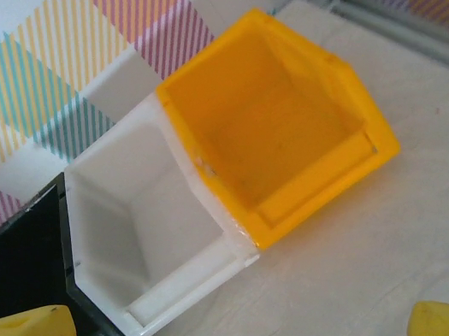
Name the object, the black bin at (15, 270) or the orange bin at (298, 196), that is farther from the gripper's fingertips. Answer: The black bin
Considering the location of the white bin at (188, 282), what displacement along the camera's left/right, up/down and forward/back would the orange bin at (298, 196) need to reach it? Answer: 0.078m left, 0.063m down, 0.011m forward
